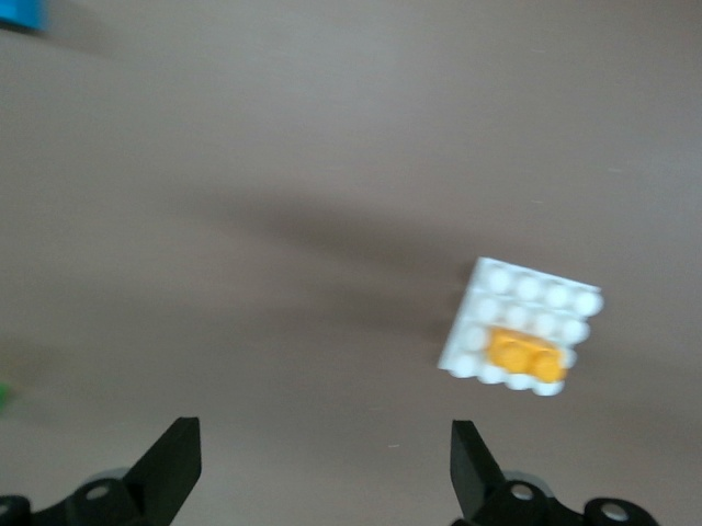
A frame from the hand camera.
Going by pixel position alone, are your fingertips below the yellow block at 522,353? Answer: yes
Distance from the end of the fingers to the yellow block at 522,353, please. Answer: 287 millimeters
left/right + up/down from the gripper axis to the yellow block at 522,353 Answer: 167 millimeters to the right, 38 millimeters down
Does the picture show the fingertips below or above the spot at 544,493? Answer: above
